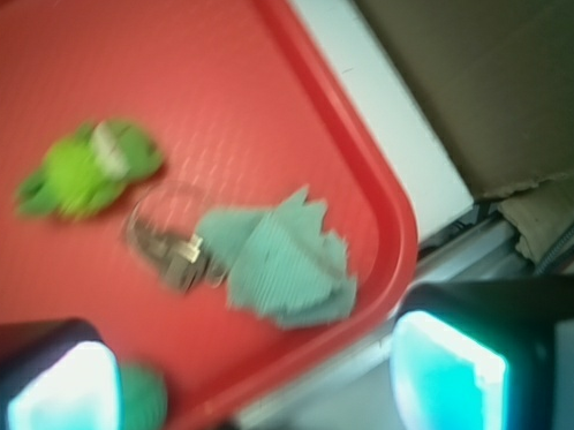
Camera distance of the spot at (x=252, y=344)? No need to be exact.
The spot at (x=252, y=344) is at a depth of 21 cm.
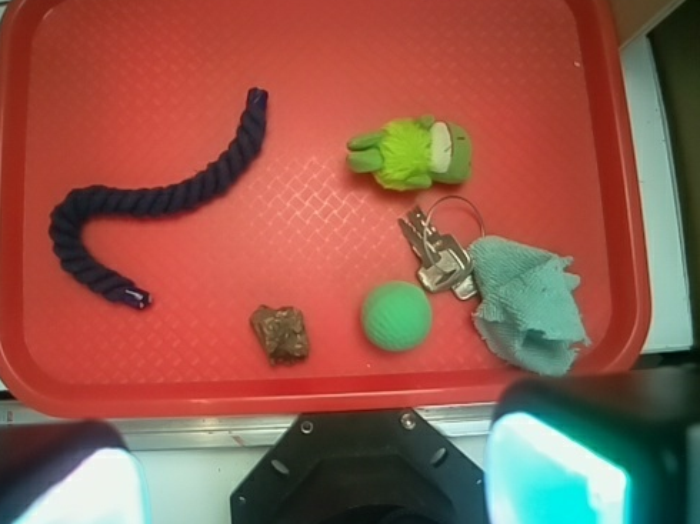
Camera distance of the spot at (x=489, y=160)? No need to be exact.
The spot at (x=489, y=160) is at a depth of 31 cm.
